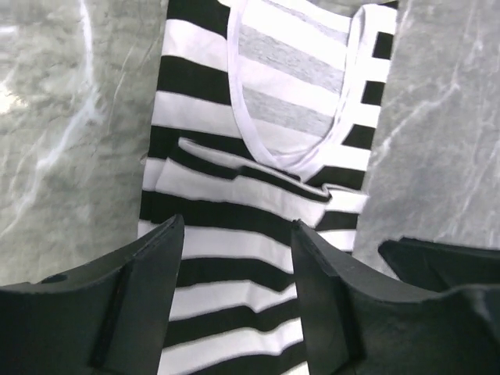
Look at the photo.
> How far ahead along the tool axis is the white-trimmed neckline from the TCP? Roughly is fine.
4 in.
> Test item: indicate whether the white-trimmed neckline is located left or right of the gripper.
Right.
